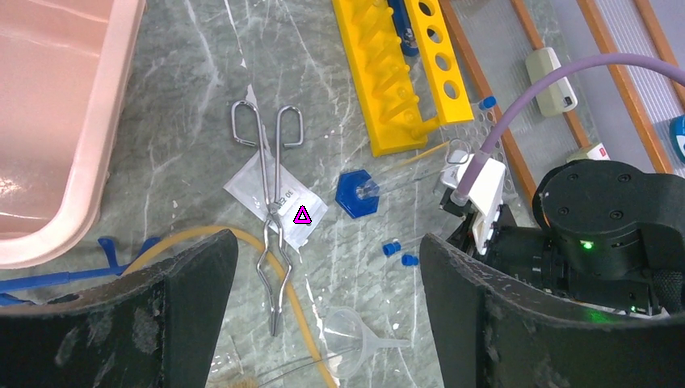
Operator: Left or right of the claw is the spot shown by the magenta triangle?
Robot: From what I can see, left.
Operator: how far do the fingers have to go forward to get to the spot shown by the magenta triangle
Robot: Around 14 cm forward.
